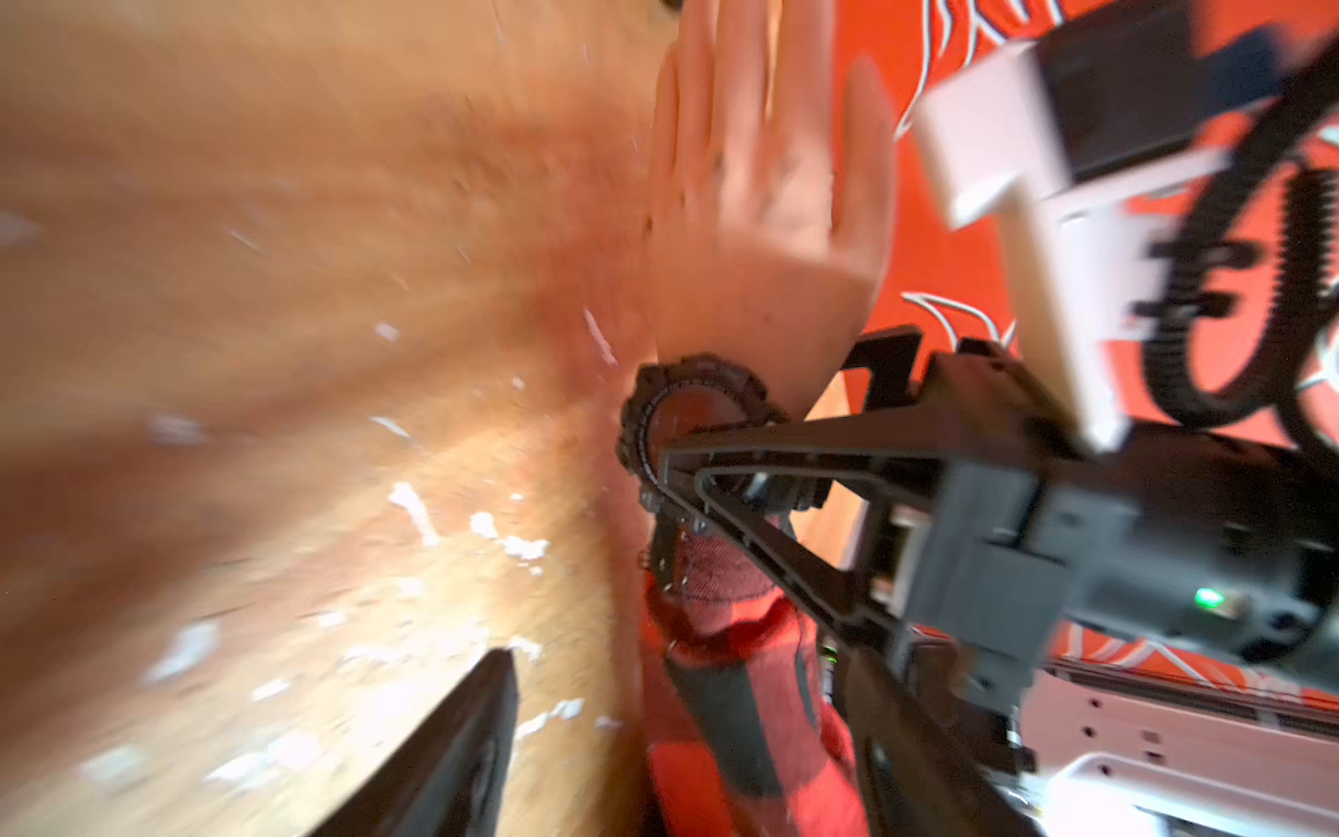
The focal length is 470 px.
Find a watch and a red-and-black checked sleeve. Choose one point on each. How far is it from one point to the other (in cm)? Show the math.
Watch: at (699, 393), depth ≈ 16.8 cm
Red-and-black checked sleeve: at (750, 757), depth ≈ 17.6 cm
Offset across the image ≈ 12.9 cm
Depth offset = 17.6 − 16.8 = 0.8 cm
Distance = √(offset across the image² + depth offset²) = √(12.9² + 0.8²) = 12.9 cm
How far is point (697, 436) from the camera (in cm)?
16.0
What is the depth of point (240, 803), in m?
0.108
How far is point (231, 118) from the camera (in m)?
0.114
